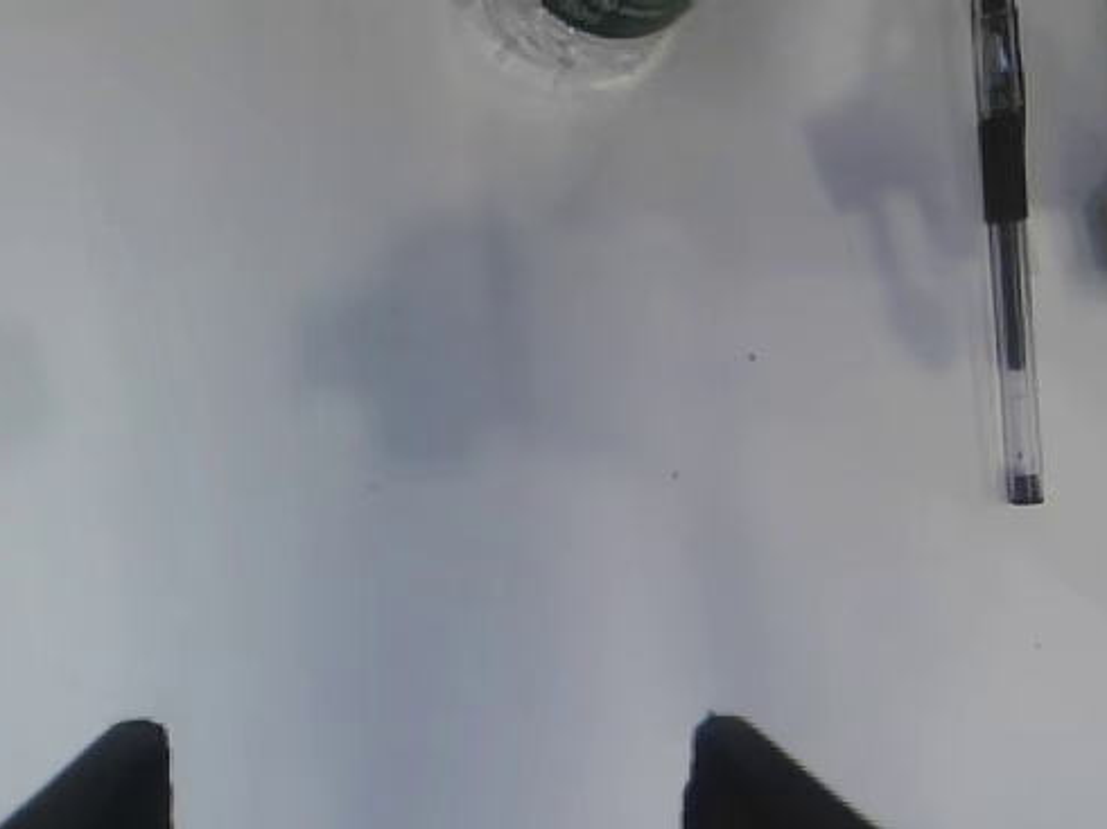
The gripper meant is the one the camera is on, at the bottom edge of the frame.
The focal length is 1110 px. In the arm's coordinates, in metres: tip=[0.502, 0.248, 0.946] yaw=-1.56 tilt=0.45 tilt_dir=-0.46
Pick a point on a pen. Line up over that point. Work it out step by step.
Pen: pixel (999, 55)
Where the gripper would land: (281, 646)
Error right in the picture ~ 0.205 m
Error up in the picture ~ 0.169 m
Picture right, in the arm's axes = (cos(yaw), sin(yaw)) = (cos(-1.56), sin(-1.56)) = (0.011, -1.000)
Picture up, in the arm's axes = (-sin(yaw), cos(yaw)) = (1.000, 0.011)
Move = error right * picture right + error up * picture up = 0.205 * (0.011, -1.000) + 0.169 * (1.000, 0.011) = (0.171, -0.203) m
Target = tip + move = (0.502, 0.248) + (0.171, -0.203) = (0.673, 0.045) m
Length of the move = sqrt(0.171**2 + (-0.203)**2) = 0.265 m
Lined up to begin with (within 0.02 m)? 0.265 >= 0.02, so no
